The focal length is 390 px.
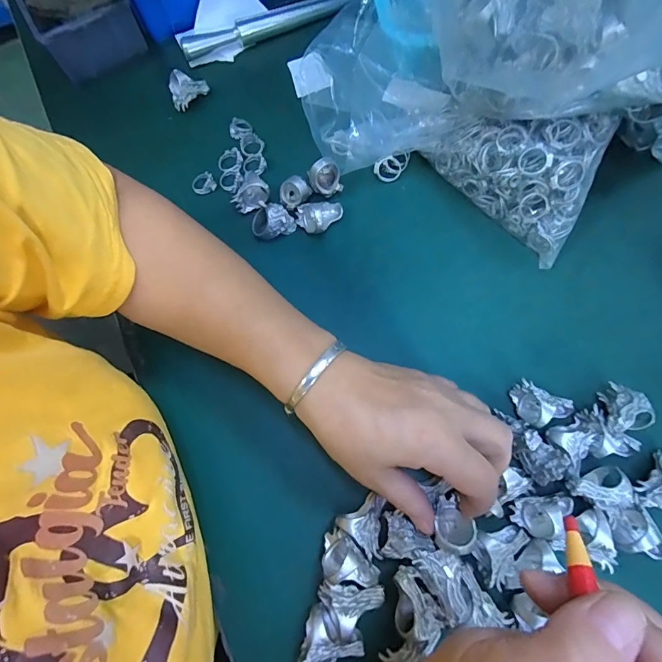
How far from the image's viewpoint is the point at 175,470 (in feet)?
0.779

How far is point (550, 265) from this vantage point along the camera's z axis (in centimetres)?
32.1

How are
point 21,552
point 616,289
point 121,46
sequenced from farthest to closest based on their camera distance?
point 121,46 > point 616,289 > point 21,552

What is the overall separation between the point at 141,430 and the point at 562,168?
0.327 meters

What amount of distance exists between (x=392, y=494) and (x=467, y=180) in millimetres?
257

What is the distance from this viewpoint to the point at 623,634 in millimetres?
122

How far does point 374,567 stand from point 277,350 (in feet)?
0.503

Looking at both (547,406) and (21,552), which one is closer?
(21,552)

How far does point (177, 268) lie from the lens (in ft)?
0.780

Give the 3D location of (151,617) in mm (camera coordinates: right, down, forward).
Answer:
(-89, 142, 196)

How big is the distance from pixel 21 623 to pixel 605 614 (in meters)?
0.212

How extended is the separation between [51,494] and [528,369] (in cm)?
30.2

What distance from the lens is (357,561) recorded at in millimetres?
238

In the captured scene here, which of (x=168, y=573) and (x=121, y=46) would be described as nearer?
(x=168, y=573)

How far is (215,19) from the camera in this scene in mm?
420

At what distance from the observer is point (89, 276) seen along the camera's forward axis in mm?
209

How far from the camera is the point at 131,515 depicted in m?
0.206

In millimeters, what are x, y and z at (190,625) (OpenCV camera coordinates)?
(-75, 156, 209)

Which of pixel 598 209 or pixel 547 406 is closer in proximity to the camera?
pixel 547 406

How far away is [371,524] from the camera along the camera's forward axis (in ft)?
0.823

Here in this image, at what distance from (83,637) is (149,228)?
0.677 ft

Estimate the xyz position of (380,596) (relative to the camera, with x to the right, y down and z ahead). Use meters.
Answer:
(0.031, 0.165, 0.243)

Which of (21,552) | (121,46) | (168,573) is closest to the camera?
(21,552)
